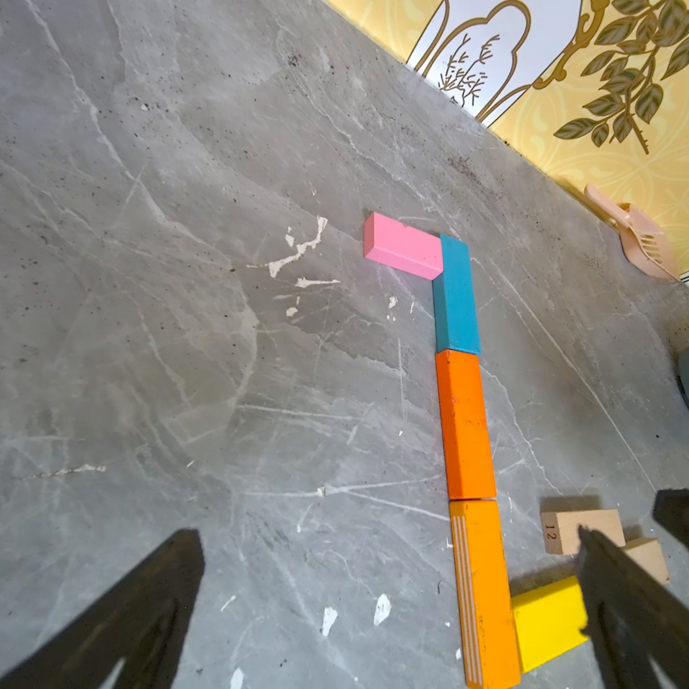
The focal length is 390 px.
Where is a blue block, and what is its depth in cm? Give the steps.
Pixel: (453, 290)
Opposite edges: (450, 237), (459, 351)
Span in the image = √((459 − 450)² + (351 − 237)²) = 114 px
True span ≈ 8.9 cm
Distance = focal length × true span / span in the image = 390 × 8.9 / 114 = 30.4 cm
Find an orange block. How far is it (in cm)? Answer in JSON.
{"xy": [468, 460], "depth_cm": 24.1}
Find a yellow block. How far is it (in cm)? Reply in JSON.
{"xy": [549, 611], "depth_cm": 23.5}
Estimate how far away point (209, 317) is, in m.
0.200
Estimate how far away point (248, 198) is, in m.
0.236
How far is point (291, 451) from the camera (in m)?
0.200
